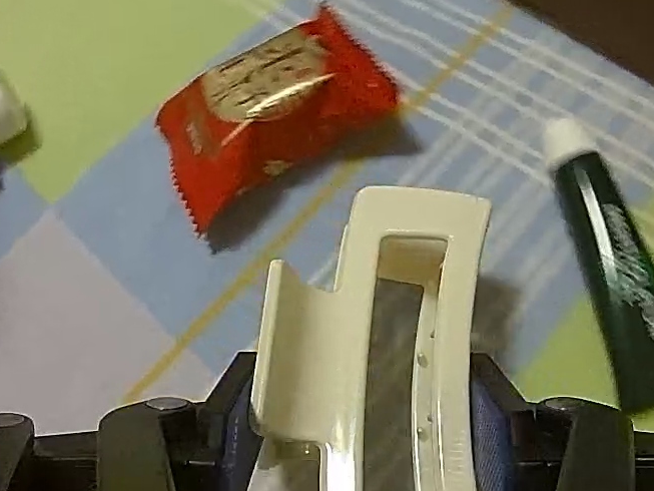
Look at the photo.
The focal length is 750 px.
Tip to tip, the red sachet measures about 6.5 cm.
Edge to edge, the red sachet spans 3.6 cm.
